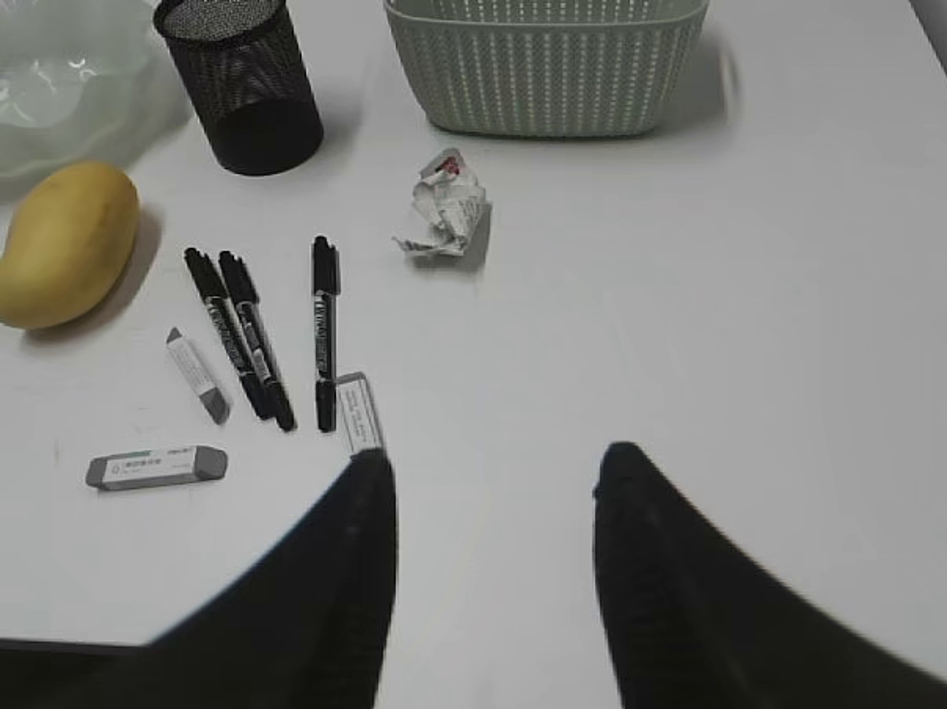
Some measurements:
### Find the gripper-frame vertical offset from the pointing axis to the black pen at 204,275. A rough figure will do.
down 7 cm

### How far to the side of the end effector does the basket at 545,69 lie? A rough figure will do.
right 4 cm

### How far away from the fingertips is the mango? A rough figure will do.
approx. 38 cm

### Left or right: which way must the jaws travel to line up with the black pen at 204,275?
left

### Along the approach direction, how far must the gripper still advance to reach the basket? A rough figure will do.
approx. 40 cm

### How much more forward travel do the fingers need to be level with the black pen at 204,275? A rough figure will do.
approx. 33 cm

